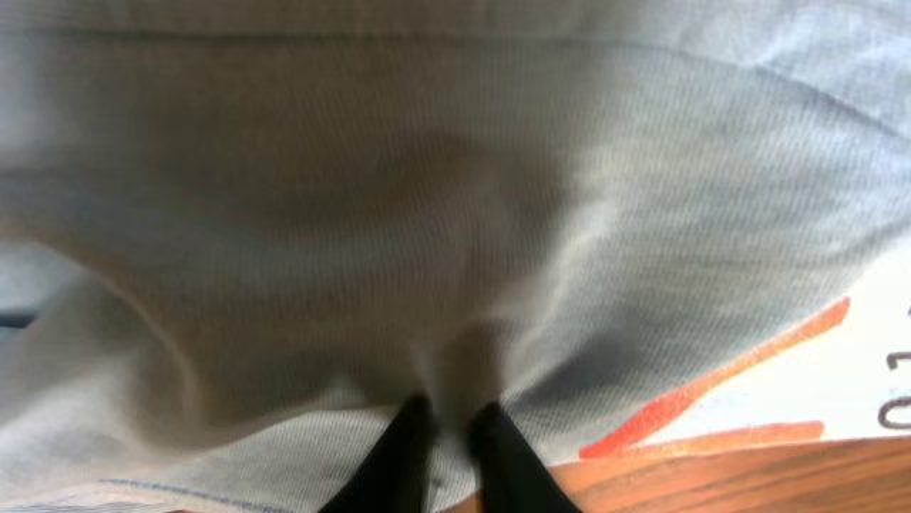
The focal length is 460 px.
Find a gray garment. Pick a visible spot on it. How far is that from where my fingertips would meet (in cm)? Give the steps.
Where the fingertips would meet: pixel (452, 421), depth: about 9.5 cm
Gray garment: pixel (514, 200), depth: about 7.1 cm
Forward = object depth - fingertip depth = 7.1 - 9.5 = -2.4 cm
Right of the fingertips: about 1.0 cm
Down from the fingertips: about -4.3 cm
Total distance = sqrt(forward^2 + right^2 + down^2) = sqrt((-2.4)^2 + 1.0^2 + (-4.3)^2) = 5.0 cm
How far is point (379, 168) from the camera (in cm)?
6.8
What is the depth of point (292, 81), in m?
0.061
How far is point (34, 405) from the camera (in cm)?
8.7
